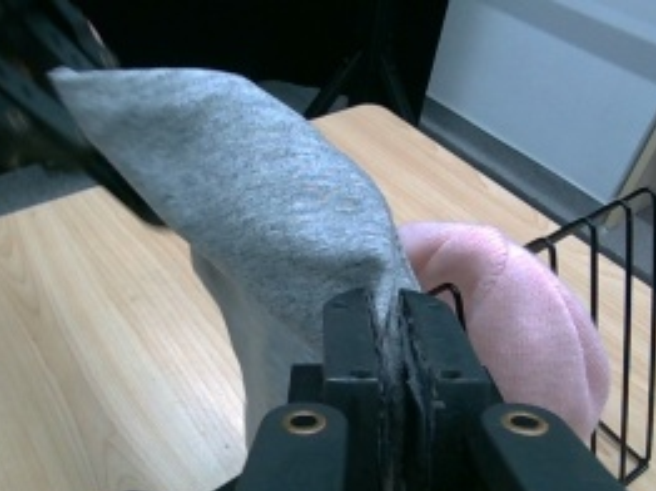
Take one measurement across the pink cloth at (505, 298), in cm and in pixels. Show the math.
Actual size ≈ 11.4 cm
Edges: (451, 224), (596, 423)
Size in pixels = √((596 − 451)² + (423 − 224)²) = 246 px
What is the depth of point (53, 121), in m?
0.202
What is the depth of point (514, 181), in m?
1.637
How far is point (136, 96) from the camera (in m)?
0.111
